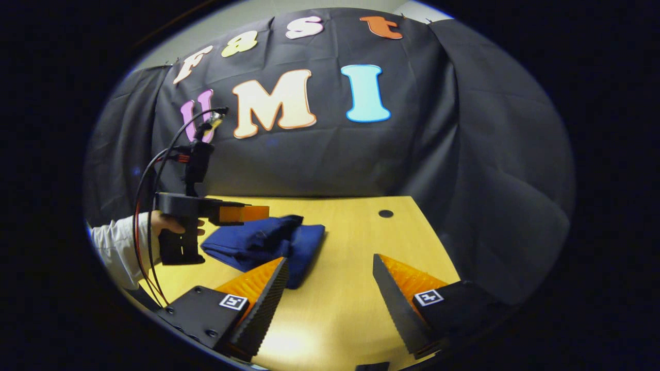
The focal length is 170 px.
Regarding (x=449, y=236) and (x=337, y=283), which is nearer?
(x=337, y=283)

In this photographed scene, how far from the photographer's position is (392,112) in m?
0.528

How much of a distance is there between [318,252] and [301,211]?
0.257 m

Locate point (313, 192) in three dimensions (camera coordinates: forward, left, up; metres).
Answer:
(0.724, 0.075, -0.017)

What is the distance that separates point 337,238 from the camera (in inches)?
18.08

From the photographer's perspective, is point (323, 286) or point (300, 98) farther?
point (300, 98)

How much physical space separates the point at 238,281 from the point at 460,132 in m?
0.840

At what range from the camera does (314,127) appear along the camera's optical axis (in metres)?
0.594

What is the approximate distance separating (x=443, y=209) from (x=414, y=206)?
26.7cm

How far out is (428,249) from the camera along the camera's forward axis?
352 millimetres

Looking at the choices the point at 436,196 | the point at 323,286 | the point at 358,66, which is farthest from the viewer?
the point at 436,196

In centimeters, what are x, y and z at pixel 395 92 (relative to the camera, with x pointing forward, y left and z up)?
(49.4, -24.9, 42.3)

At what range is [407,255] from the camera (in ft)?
1.151

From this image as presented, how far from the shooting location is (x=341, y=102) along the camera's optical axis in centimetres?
54.5

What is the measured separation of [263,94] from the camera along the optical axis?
54.3 centimetres

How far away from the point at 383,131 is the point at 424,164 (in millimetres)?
243

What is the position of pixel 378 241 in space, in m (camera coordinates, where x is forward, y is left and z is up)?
(0.422, -0.132, -0.164)

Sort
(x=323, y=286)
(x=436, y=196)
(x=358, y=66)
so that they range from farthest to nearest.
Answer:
(x=436, y=196), (x=358, y=66), (x=323, y=286)

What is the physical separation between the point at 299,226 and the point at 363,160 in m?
0.371

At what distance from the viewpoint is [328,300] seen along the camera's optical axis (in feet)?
0.856

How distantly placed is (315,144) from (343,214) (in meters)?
0.322

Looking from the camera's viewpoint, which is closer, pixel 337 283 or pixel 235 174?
pixel 337 283

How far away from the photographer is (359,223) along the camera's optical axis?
20.49 inches
